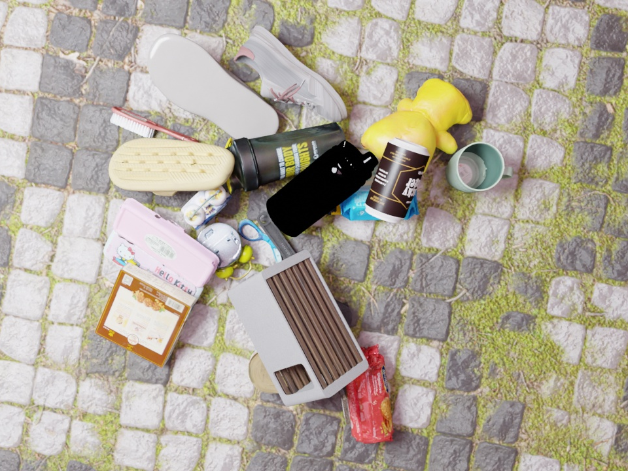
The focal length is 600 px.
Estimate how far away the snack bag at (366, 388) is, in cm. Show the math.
Opposite edges: (362, 348), (375, 443)
Physical size across the view ~ 17.3 cm
Size in pixels = sqrt((375 - 362)**2 + (443 - 348)**2) = 96 px
Distance = focal length * physical size / size in pixels = 600 * 17.3 / 96 = 108.1 cm
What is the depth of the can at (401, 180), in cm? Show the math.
Opposite edges: (411, 142), (381, 220)
Physical size across the view ~ 13.7 cm
Size in pixels = sqrt((411 - 381)**2 + (220 - 142)**2) = 84 px
Distance = focal length * physical size / size in pixels = 600 * 13.7 / 84 = 97.9 cm
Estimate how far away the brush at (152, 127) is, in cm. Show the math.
Opposite edges: (114, 107), (198, 142)
Physical size across the view ~ 16.8 cm
Size in pixels = sqrt((198 - 114)**2 + (142 - 107)**2) = 91 px
Distance = focal length * physical size / size in pixels = 600 * 16.8 / 91 = 110.8 cm
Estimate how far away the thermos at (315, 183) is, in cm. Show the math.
Opposite edges: (278, 229), (371, 152)
Physical size across the view ~ 20.8 cm
Size in pixels = sqrt((371 - 278)**2 + (229 - 152)**2) = 121 px
Distance = focal length * physical size / size in pixels = 600 * 20.8 / 121 = 103.1 cm
